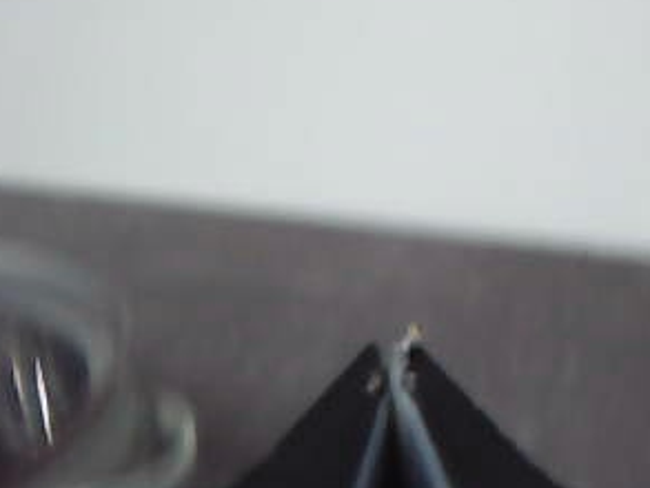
- depth from camera for the spot at (174, 196)
(in mm) Use a full sentence.
- The spot at (174, 196) appears at a camera distance of 949 mm.
- distance from camera to the spot at (633, 402), in mm? Use a full sentence.
- Seen from the camera, the spot at (633, 402) lies at a depth of 611 mm.
- Estimate the camera's range to the spot at (611, 464). (in mm) Use a full sentence.
- The distance between the camera and the spot at (611, 464) comes out to 560 mm.
- The spot at (595, 444) or the spot at (85, 92): which one is nearer the camera? Use a full sentence.
- Out of the spot at (595, 444) and the spot at (85, 92), closest to the camera is the spot at (595, 444).
- Give me the depth of the spot at (549, 462). (in mm) Use a full sentence.
- Seen from the camera, the spot at (549, 462) lies at a depth of 565 mm.
- How far does the spot at (112, 69) lie from the point of view of this shot, in mm? Use a full sentence.
- The image puts the spot at (112, 69) at a depth of 923 mm.
